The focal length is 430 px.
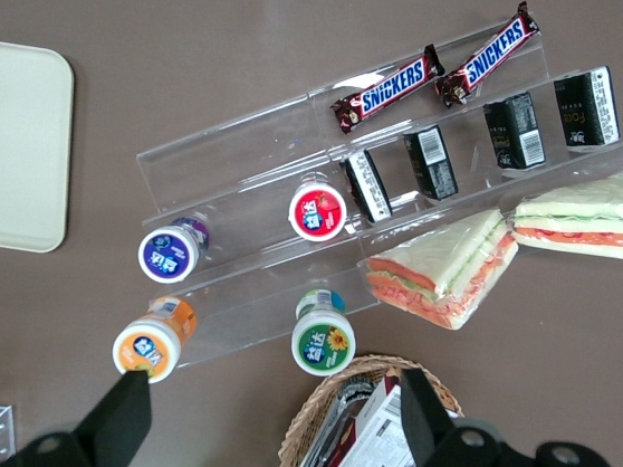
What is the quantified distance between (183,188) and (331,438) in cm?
38.3

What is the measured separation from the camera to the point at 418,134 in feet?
1.383

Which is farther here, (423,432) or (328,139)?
(328,139)

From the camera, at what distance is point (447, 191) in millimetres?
433

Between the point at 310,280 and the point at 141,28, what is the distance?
1.286 ft

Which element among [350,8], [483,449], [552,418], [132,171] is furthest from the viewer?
[552,418]

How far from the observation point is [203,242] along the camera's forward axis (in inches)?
18.69

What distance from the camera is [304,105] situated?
1.802 ft

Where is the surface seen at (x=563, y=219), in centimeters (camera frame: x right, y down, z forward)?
(22.7, -1.3, 38.8)

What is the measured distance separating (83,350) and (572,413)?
28.32 inches

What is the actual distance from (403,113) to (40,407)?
0.666 m

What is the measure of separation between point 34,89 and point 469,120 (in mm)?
561

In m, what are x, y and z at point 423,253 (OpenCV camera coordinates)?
(0.098, 0.017, 0.379)

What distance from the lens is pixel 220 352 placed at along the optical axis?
2.009ft

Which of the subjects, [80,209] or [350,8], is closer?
[350,8]

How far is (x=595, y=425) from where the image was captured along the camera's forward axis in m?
0.641

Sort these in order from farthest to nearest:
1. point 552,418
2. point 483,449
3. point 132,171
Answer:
point 552,418 > point 132,171 > point 483,449

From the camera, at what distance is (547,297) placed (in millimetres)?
602

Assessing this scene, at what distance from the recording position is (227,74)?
54.1 cm

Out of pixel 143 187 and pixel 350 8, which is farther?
pixel 143 187

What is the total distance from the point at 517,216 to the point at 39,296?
0.618 meters

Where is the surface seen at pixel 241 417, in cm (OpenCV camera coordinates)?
(-10.3, 27.0, 63.5)

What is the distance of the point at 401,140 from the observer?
55.4 centimetres
